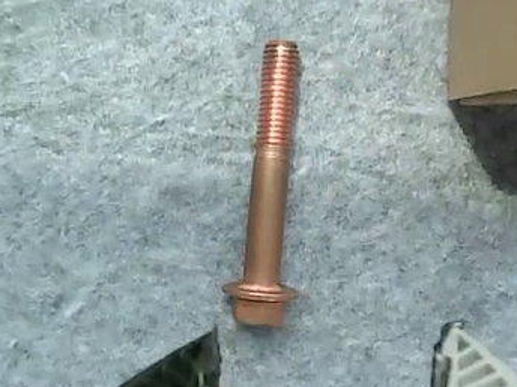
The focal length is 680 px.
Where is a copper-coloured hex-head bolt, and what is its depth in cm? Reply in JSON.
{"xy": [259, 296], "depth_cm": 18.2}
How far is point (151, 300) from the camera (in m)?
0.190
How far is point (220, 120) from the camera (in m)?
0.183
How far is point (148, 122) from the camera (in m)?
0.182
